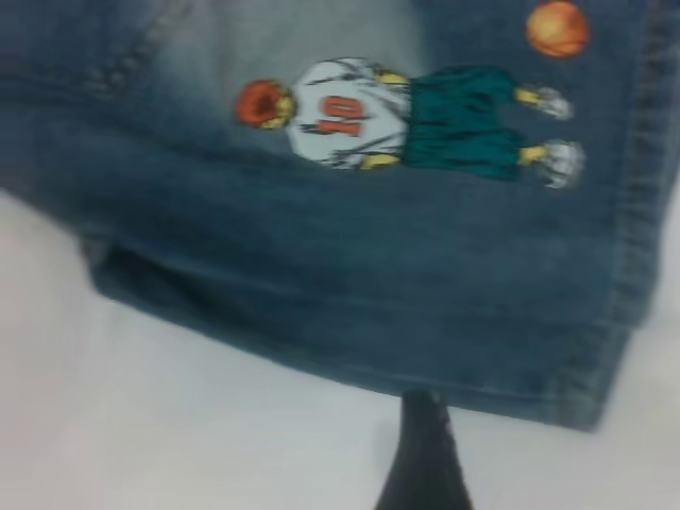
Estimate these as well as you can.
Operator: Depth of the leg at pixel (x=425, y=266) from the viewer? Measure in cm.
Robot: 32.0
Operator: Estimate how far from the lens the spot at (x=626, y=74) is. Measure in cm.
Robot: 32.5
Operator: Range to the spot at (x=391, y=78)? Measure in cm.
Robot: 32.8
Operator: How far off is the spot at (x=87, y=171) from whoever took this picture? Measure in cm.
Robot: 31.8
Operator: What's the depth of the spot at (x=341, y=309) in this frame? Measure in cm.
Robot: 32.2
Operator: I'm checking: the spot at (x=309, y=378) further than 54 centimeters from the camera?
Robot: no
